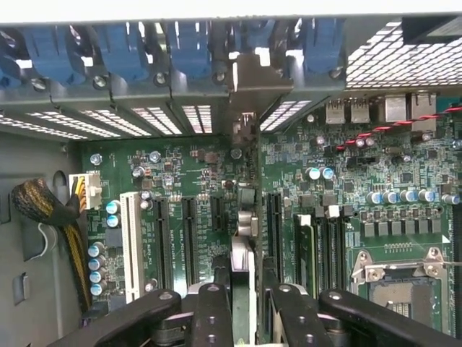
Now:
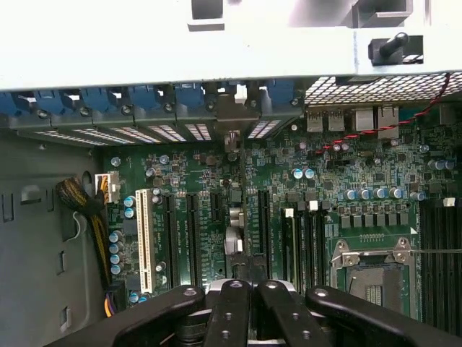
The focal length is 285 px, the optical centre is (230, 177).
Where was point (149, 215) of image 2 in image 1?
[137, 224]
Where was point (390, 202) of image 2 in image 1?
[420, 206]
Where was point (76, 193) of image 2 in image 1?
[38, 199]
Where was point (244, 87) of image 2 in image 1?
[266, 50]
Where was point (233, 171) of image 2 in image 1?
[237, 171]
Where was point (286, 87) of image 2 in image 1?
[332, 47]
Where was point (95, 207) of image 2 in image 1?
[66, 216]
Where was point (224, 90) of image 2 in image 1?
[236, 55]
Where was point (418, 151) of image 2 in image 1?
[451, 147]
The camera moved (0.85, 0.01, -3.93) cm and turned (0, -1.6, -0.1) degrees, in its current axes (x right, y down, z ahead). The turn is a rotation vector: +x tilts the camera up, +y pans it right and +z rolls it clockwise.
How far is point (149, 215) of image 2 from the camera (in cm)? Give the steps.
In image 1: (137, 224)
Lens distortion: small
Corrected for the turn = (137, 224) rotated by (0, 1.6, 0.1) degrees = (146, 223)
Shift in y = 223 - 215 = 8 px, too small to triangulate
Depth by eye: about 23.8 cm
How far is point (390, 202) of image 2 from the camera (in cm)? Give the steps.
In image 1: (420, 206)
Lens distortion: small
Corrected for the turn = (420, 206) rotated by (0, 1.6, 0.1) degrees = (432, 207)
Shift in x = 432 - 390 = 42 px
Pixels from centre = 432 - 230 = 202 px
Depth = (focal length * move right - pixels from centre * move ahead) / shift = (285 * 0.85 - 202 * (-3.93)) / 42 = (242.25 - (-793.86)) / 42 = 1036.11 / 42 = 24.7 cm
